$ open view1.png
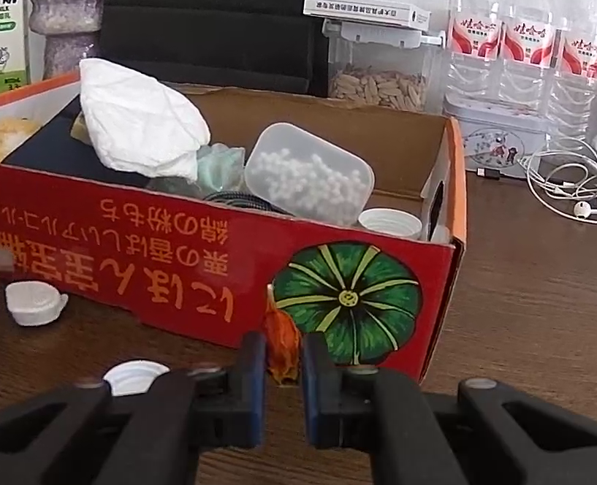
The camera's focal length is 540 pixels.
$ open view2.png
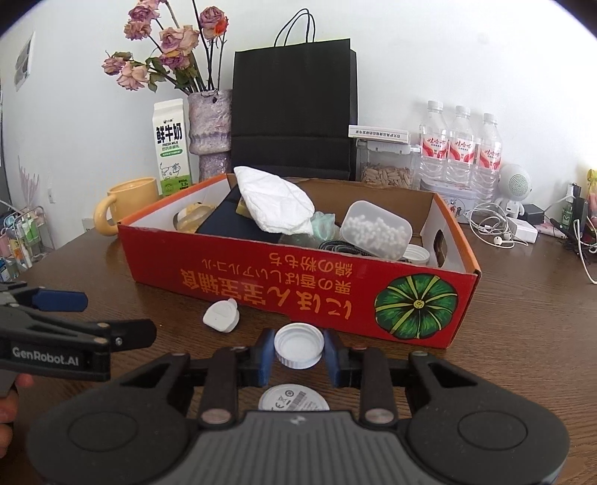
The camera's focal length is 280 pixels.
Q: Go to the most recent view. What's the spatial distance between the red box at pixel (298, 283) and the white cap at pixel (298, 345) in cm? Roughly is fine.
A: 8 cm.
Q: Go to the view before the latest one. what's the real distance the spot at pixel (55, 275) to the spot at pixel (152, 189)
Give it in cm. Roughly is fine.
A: 8 cm.
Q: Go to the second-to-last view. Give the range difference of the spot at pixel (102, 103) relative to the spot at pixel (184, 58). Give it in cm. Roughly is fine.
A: -29 cm.
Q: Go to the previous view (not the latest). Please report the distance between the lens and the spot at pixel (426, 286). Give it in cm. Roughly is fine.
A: 20 cm.
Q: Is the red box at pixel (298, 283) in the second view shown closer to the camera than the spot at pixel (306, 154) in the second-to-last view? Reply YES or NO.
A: YES.
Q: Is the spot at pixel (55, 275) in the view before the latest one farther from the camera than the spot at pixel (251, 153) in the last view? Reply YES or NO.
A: NO.
